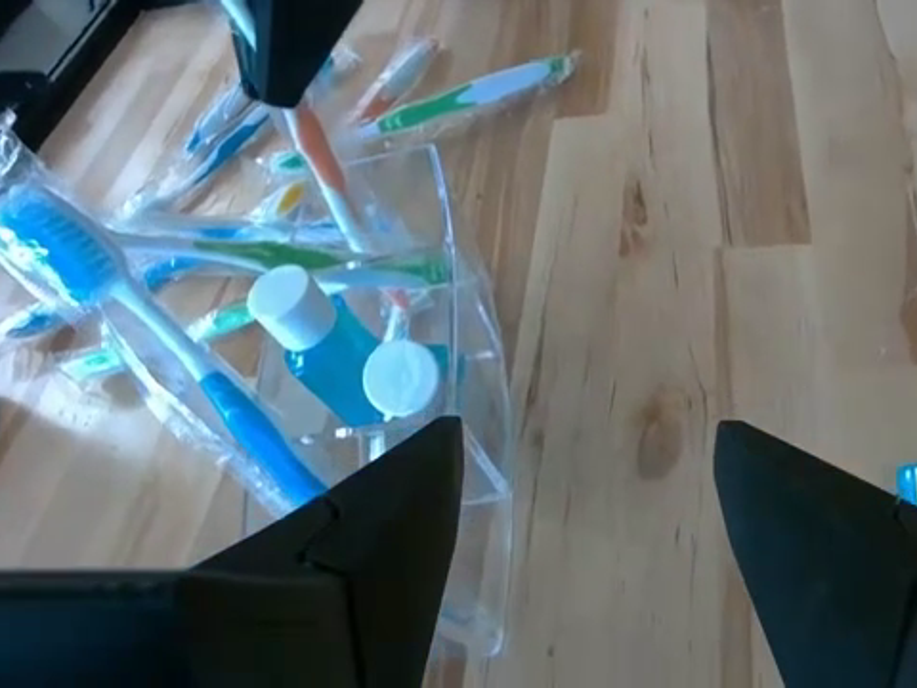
From the tips of the fingers, how far forward along the approach axis is the handle at 247,421, in inches? Digits only. -> 2.9
The toothbrush at 52,236 — how much sideways and how much up or down to line up, in inches? Digits only. Count right and up as positive. -> [-5.2, 1.2]
Robot self-check: advance 5.1 inches in gripper direction; still short of the toothbrush at 52,236? (Y/N) -> N
Should the hand be moved left or right to match up with the handle at 247,421? -> left
